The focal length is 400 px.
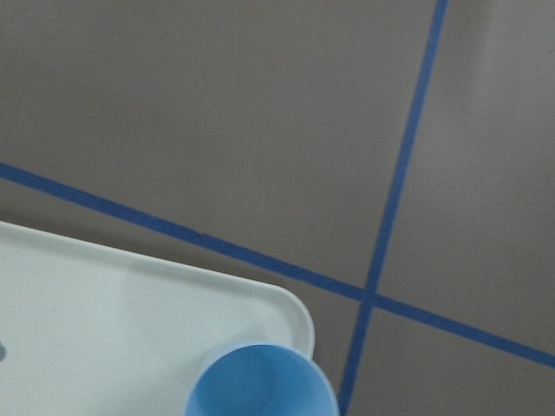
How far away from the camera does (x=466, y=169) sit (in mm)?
338

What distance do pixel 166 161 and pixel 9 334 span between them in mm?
147

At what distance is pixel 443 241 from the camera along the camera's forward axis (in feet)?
1.058

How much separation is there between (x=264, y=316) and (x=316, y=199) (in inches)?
3.72

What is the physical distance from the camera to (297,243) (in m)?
0.299

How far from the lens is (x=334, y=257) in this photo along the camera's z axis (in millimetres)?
302

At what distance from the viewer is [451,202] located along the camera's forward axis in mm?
330

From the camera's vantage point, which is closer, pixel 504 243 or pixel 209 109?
pixel 209 109

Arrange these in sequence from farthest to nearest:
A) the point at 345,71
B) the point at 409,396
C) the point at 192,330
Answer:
1. the point at 345,71
2. the point at 409,396
3. the point at 192,330

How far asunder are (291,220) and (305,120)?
0.080 meters

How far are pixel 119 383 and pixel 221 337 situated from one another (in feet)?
0.228

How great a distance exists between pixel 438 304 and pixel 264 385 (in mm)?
147

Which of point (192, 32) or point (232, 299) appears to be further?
point (192, 32)

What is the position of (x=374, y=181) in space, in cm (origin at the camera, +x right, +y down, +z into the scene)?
(7.6, -2.3, 31.9)

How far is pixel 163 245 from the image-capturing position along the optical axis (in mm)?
279

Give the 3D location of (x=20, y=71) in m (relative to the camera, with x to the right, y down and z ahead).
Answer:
(-0.180, -0.097, 0.280)

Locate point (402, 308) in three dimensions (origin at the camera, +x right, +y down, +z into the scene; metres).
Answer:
(0.095, 0.074, 0.306)

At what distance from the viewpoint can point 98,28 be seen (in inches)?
11.66

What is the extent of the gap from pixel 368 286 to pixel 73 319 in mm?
204

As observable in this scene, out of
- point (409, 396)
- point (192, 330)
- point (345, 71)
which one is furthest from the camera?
point (345, 71)

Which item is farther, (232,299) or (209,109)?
(209,109)

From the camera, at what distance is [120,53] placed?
11.67 inches

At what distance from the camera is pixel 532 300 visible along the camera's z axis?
1.080 feet
